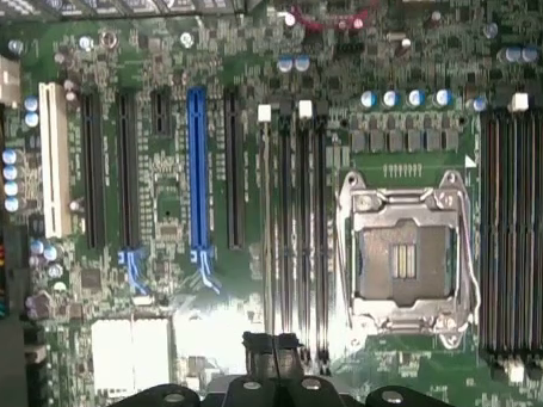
Q: Tell me how far into the scene the socket at (403,256) sits, measured from the camera.
A: Approximately 272 millimetres.
Q: How far is the point at (105,91) from me, looking through this camera?
A: Looks like 268 millimetres.
Q: From where this photo was taken, how far away is the point at (429,171)?
A: Maybe 272 millimetres.
Q: Say how far the socket at (403,256) is from the ram at (265,233).
A: It comes to 80 millimetres.
